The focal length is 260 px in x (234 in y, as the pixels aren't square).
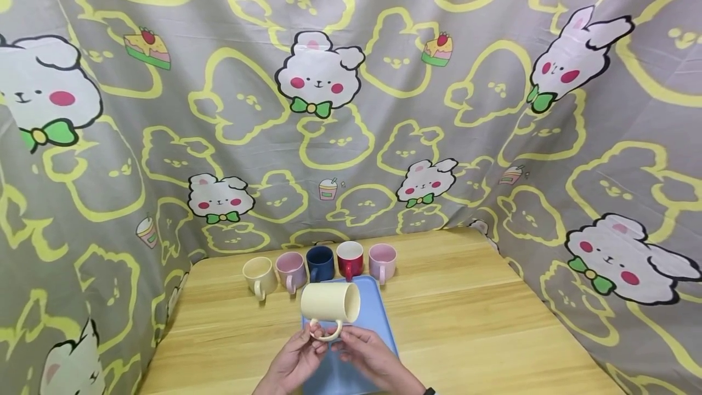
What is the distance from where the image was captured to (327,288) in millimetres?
493

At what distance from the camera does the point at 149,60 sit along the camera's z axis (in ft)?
1.695

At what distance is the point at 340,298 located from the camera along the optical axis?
1.557 ft

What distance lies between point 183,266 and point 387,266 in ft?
1.966

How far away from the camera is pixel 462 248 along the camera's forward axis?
85.8 centimetres

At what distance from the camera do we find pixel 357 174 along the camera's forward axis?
0.740 metres

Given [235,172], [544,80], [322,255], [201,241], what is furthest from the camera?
[201,241]

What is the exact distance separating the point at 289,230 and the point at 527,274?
2.327 feet

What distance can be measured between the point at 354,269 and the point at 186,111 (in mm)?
621

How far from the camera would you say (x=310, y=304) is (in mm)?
491

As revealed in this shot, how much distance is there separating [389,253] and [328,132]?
0.416 m

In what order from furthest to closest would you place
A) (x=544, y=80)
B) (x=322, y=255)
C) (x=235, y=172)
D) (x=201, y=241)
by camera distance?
1. (x=201, y=241)
2. (x=322, y=255)
3. (x=235, y=172)
4. (x=544, y=80)

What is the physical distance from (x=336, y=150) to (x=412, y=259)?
450 mm

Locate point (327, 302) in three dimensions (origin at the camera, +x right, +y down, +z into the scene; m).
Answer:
(-0.032, 0.219, 0.481)

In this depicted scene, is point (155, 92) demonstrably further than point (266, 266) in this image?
No

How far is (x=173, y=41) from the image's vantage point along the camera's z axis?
0.503 meters

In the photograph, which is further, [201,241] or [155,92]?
[201,241]

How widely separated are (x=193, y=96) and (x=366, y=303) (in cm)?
69.0

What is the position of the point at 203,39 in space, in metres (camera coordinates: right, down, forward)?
(-0.279, -0.346, 0.510)

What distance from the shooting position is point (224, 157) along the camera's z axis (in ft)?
2.155

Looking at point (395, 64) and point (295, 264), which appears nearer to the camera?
point (395, 64)

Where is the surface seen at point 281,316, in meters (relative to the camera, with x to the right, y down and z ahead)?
(-0.170, 0.357, 0.690)

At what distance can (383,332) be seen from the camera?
622 millimetres
